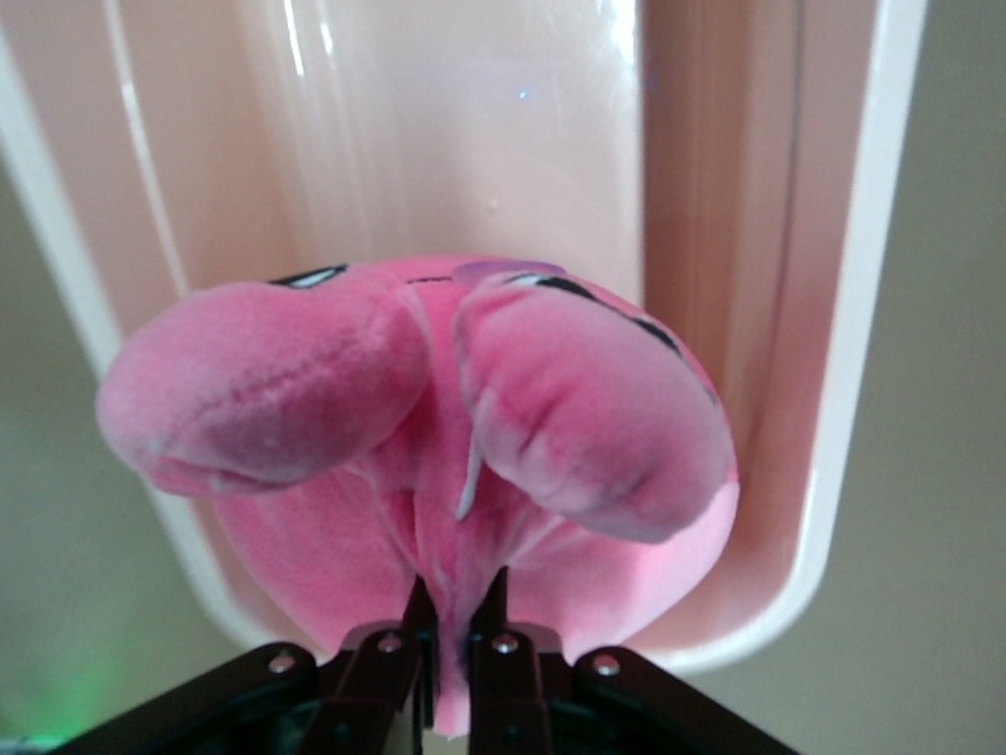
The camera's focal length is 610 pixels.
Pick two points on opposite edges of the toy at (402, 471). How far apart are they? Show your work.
Physical size ≈ 11.4 cm
Edges: (279, 604), (582, 280)
Apparent size = √((582 − 279)² + (604 − 280)²) = 444 px
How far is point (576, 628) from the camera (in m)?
0.154
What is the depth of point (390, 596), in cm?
14.9
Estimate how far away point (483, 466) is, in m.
0.133
